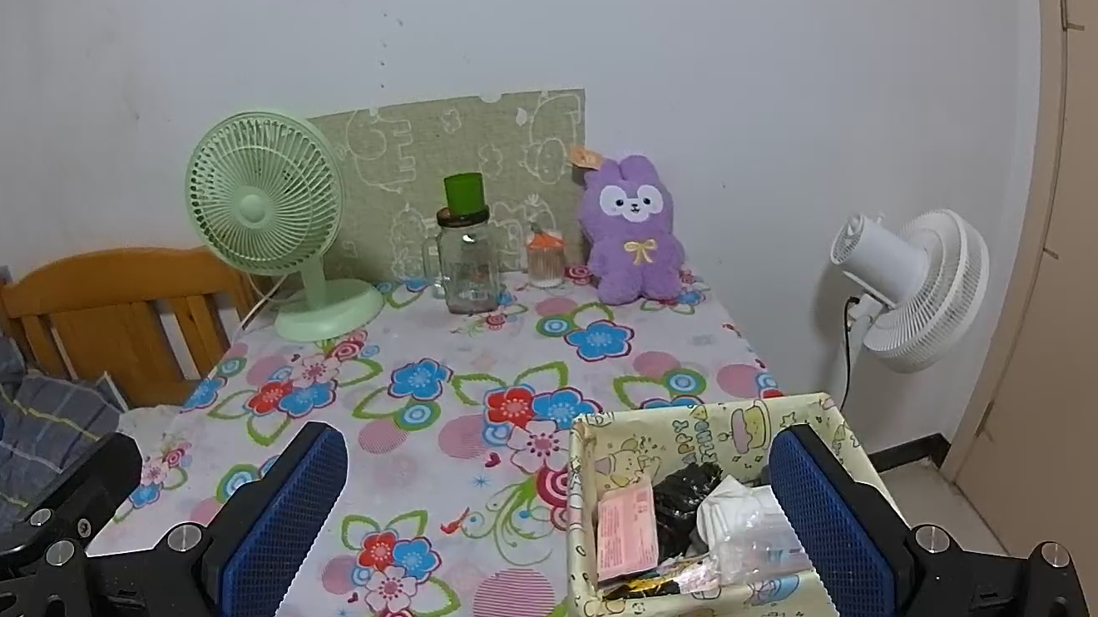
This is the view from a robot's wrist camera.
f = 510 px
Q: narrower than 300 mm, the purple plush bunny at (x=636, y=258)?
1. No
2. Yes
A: 2. Yes
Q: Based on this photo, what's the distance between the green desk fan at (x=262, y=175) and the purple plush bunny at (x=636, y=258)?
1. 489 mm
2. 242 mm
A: 1. 489 mm
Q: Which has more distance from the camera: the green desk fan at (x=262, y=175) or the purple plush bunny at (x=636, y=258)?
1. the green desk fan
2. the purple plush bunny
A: 2. the purple plush bunny
